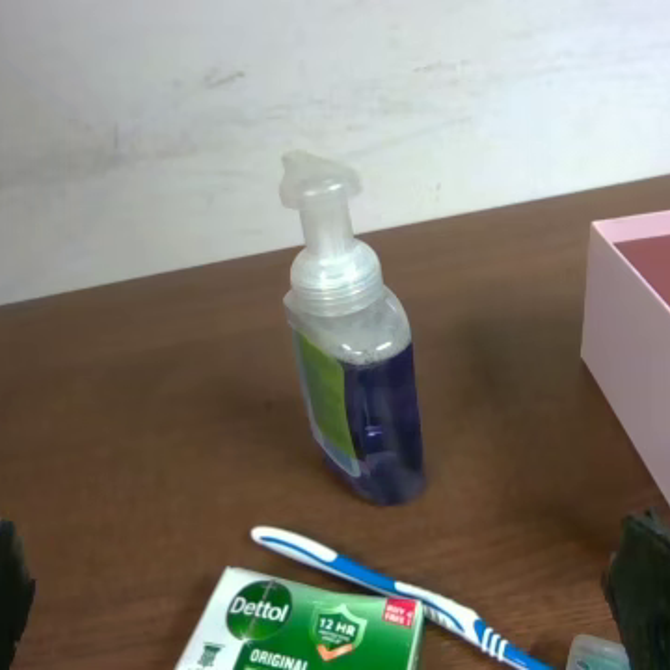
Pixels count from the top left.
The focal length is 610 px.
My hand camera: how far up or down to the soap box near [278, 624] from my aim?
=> down 0.132 metres
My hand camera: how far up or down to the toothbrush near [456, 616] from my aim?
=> down 0.139 metres
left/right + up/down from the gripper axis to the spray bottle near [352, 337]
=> right 0.013 metres and down 0.044 metres
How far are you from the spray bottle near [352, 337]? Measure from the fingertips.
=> 0.172 metres
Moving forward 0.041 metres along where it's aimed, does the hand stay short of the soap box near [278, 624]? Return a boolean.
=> true
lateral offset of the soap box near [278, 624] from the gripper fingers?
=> left 0.017 metres
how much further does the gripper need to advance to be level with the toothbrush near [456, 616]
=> 0.100 metres
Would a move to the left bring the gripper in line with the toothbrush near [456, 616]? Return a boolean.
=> false
